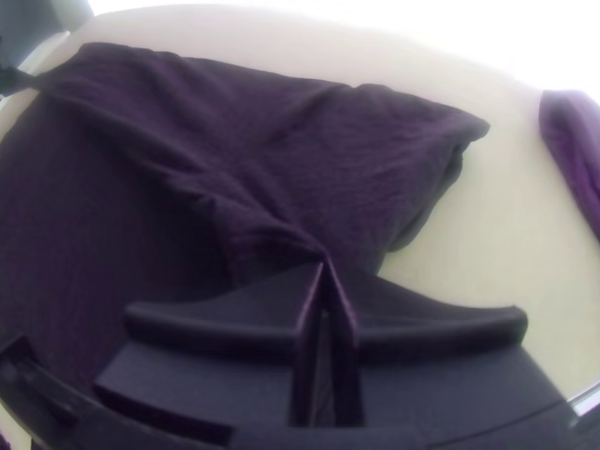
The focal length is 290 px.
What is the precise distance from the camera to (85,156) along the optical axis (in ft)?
0.728

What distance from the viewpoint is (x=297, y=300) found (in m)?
0.061

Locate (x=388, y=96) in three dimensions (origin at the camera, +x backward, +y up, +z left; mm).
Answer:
(-187, 94, -64)

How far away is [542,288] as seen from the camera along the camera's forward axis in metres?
0.149

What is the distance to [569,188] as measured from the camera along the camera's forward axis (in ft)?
0.583

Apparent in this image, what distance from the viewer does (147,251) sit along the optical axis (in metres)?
0.184

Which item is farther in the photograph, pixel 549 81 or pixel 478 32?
pixel 478 32

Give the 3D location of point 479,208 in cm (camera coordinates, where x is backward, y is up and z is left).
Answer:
(-18.1, 0.9, -13.1)

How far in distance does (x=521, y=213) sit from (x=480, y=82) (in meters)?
0.165

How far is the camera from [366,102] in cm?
18.7

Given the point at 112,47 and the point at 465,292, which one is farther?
the point at 112,47

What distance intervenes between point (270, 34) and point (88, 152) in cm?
25.0

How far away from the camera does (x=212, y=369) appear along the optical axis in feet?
0.128

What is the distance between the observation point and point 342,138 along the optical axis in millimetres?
180

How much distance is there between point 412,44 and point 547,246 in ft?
0.883

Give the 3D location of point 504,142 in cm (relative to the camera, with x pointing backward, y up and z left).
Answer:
(-20.5, 7.2, -18.7)

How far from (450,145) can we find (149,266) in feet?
0.723

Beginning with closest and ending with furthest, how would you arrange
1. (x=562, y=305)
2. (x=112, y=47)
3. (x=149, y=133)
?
(x=562, y=305)
(x=149, y=133)
(x=112, y=47)

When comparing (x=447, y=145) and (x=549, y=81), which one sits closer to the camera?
(x=447, y=145)

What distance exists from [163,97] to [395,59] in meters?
0.244

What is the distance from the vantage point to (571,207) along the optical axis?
0.171 m

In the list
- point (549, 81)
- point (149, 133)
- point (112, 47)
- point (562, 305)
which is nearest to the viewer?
point (562, 305)

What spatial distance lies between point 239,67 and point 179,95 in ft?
0.208
